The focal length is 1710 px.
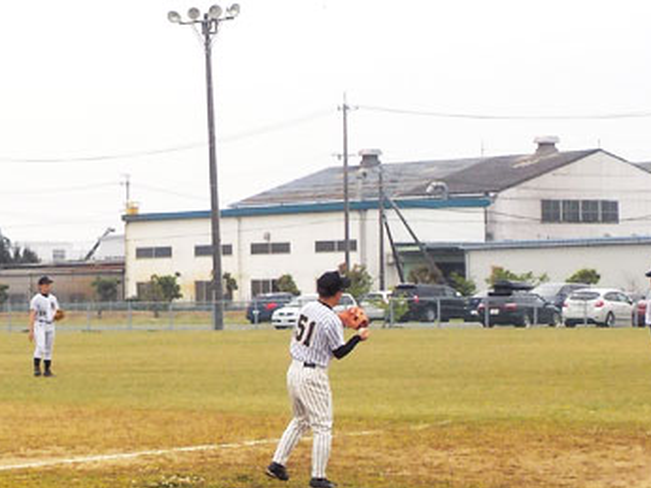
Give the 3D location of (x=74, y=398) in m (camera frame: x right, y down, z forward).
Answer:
(-4.31, 2.65, 29.05)

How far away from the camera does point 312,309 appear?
1565 centimetres

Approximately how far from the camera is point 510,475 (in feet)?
56.0

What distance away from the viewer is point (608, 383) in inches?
1249

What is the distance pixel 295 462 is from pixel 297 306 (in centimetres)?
5019

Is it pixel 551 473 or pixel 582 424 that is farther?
pixel 582 424

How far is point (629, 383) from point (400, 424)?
9.48 metres

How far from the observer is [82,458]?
1888cm

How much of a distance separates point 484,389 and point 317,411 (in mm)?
15499

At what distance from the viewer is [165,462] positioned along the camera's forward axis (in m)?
18.4

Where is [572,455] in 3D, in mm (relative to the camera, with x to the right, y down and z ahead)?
(2751, 2354, 18995)

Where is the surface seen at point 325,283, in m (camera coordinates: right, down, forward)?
(0.00, 0.35, 15.19)

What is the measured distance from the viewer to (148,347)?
52.9m

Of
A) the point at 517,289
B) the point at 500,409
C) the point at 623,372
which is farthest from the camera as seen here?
the point at 517,289

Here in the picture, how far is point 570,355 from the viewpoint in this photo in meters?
43.7

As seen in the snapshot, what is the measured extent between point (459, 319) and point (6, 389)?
42671mm

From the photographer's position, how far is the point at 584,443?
66.5 ft

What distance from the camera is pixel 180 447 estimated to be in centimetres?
2013

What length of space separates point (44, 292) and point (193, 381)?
381 cm

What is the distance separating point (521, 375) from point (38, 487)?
1972cm

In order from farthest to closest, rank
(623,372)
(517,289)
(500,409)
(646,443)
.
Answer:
1. (517,289)
2. (623,372)
3. (500,409)
4. (646,443)

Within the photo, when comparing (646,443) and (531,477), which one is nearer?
(531,477)

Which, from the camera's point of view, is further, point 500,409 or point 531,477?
point 500,409
